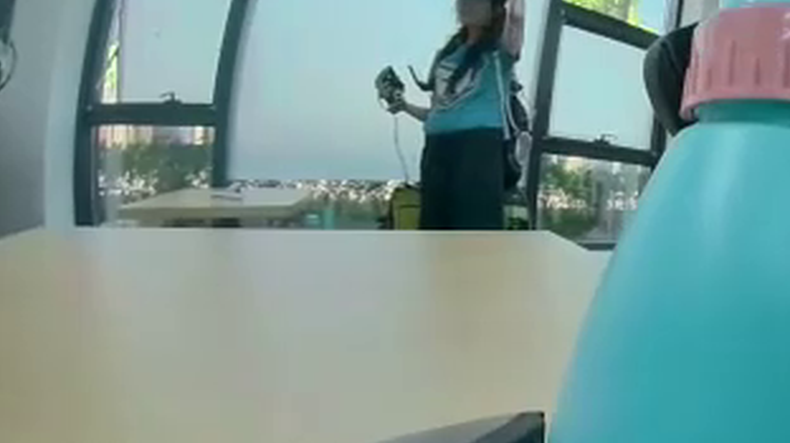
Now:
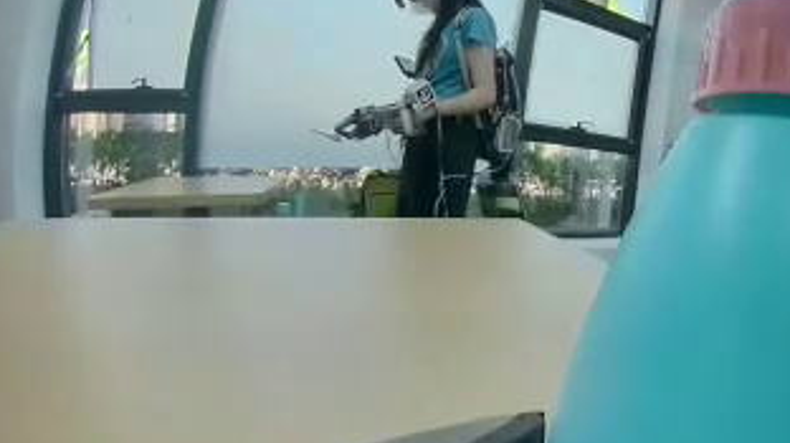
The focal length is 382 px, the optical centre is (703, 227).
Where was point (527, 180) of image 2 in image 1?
[552, 193]
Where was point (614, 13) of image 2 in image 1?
[633, 27]
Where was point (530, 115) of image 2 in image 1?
[553, 128]
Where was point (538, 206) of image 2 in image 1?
[562, 218]
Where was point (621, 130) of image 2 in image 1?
[644, 142]
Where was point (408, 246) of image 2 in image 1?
[430, 257]
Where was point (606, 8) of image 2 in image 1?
[626, 22]
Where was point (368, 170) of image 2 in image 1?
[395, 183]
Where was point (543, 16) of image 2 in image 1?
[565, 31]
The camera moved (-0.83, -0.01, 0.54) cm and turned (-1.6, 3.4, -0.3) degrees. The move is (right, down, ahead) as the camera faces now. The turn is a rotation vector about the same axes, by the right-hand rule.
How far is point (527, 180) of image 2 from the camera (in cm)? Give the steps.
Same point in image 1: (552, 193)
Lens distortion: too large to triangulate
Depth ≈ 221.6 cm
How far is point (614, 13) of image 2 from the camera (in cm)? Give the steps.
Same point in image 1: (633, 27)
Lens distortion: too large to triangulate
Depth ≈ 231.4 cm
